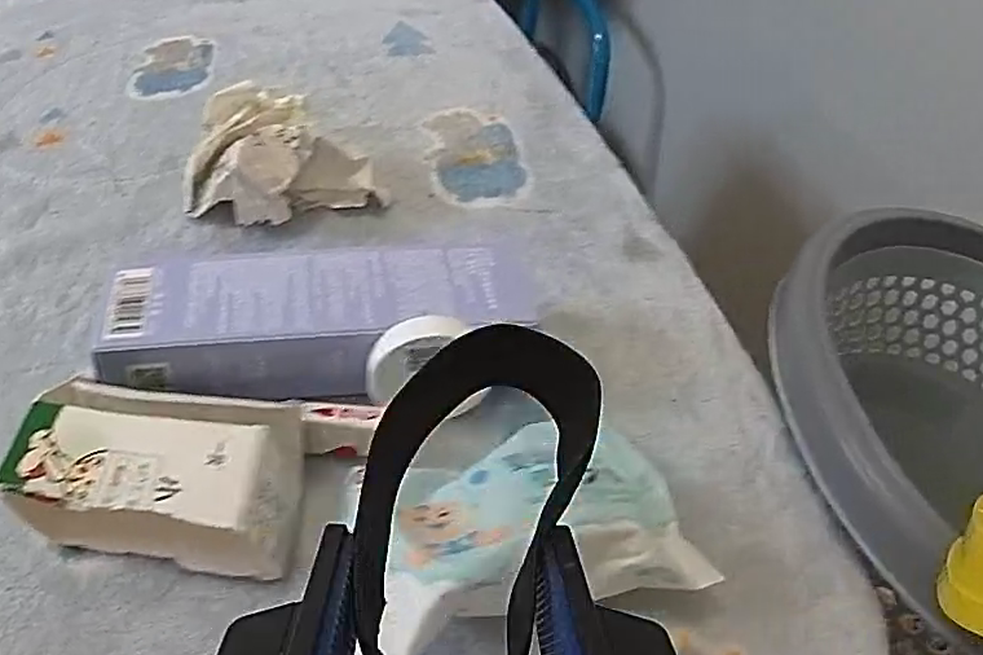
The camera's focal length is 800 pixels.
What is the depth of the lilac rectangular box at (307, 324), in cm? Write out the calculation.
Actual size: about 14.7 cm
Edges: (96, 333), (535, 315)
Size in the image = sqrt((535 - 96)^2 + (333 - 315)^2) = 439 px
Depth = focal length * actual size / size in the image = 800 * 14.7 / 439 = 26.8 cm
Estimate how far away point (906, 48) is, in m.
0.53
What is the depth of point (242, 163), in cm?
30.6
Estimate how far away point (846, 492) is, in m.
0.24
